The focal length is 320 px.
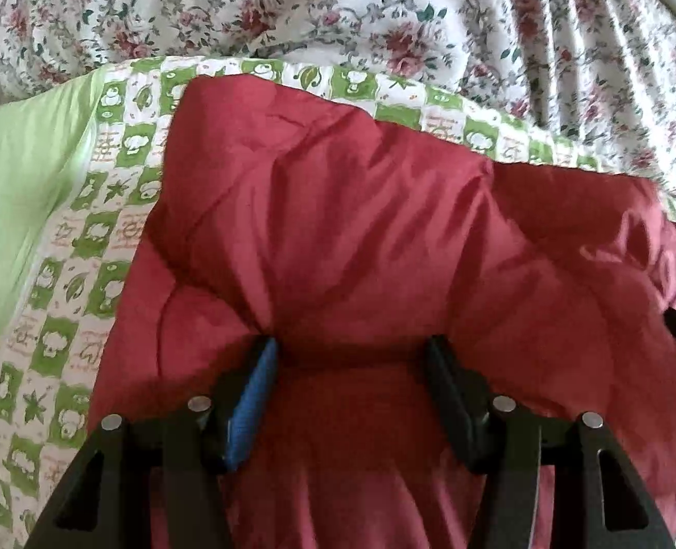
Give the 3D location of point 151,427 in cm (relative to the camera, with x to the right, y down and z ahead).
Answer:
(-5.1, 4.2, 6.9)

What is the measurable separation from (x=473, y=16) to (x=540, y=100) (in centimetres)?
12.3

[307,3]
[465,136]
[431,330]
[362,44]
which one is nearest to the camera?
[431,330]

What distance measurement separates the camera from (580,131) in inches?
10.65

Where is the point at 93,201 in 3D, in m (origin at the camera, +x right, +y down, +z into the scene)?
(-0.223, -0.063, 0.221)

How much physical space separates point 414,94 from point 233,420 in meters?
0.274

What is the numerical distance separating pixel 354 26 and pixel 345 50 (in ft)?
0.088

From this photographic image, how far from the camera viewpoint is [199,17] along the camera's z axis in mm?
196

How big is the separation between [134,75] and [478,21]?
0.327 m

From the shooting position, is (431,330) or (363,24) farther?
(363,24)

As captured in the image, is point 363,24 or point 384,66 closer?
point 363,24

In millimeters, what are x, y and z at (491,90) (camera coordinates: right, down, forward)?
(150, -179, 248)

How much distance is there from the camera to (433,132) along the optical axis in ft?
0.834

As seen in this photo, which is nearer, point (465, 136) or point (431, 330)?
point (431, 330)

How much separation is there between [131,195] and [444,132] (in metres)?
0.280

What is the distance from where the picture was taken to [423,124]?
0.251 metres

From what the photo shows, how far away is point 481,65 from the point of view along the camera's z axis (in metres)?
0.227

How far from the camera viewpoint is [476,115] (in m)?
0.249

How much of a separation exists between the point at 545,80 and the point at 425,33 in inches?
5.45

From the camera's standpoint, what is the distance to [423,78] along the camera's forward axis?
0.802 ft

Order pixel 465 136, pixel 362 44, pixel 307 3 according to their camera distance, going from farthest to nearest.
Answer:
pixel 465 136 → pixel 362 44 → pixel 307 3

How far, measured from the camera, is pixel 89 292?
182 mm

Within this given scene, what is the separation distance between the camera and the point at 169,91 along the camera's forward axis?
23.1 centimetres
